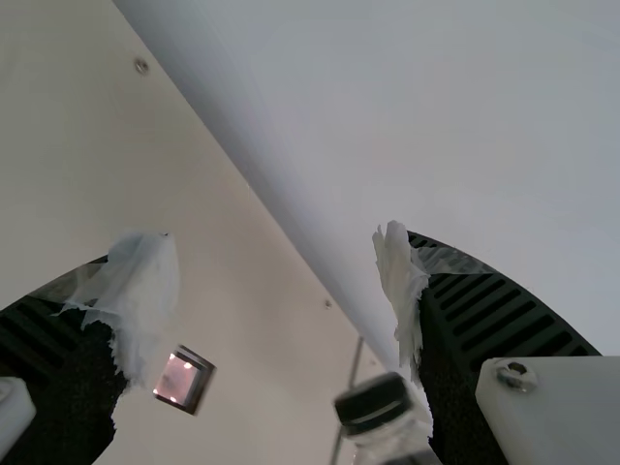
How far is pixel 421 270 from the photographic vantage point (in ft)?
0.320

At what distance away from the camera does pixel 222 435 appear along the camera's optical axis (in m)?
0.413

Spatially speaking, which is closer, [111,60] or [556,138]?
[111,60]

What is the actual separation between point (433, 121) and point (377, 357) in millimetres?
592

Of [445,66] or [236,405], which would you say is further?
[236,405]

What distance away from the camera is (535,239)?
0.471 m

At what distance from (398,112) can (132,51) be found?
0.251m

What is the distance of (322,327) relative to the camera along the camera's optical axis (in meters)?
0.599

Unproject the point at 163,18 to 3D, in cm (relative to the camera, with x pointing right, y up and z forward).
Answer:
(-14.3, 20.2, 36.5)

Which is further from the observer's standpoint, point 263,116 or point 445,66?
point 263,116

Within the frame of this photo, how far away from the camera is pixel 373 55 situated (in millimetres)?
348

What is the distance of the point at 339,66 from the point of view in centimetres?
36.6

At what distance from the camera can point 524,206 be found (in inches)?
17.27

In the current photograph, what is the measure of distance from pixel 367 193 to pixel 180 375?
302 millimetres

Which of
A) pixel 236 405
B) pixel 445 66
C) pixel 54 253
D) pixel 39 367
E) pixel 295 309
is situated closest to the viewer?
pixel 39 367

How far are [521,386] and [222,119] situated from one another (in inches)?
17.16

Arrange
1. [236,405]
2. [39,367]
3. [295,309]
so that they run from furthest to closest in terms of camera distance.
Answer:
[295,309] → [236,405] → [39,367]

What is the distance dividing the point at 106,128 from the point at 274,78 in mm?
178

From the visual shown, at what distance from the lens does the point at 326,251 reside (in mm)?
624

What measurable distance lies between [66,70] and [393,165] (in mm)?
327

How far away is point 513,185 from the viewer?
0.418m

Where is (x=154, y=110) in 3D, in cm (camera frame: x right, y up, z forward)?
(-13.6, 10.1, 32.8)

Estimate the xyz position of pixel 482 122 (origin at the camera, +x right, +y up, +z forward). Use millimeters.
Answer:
(170, 102, 370)
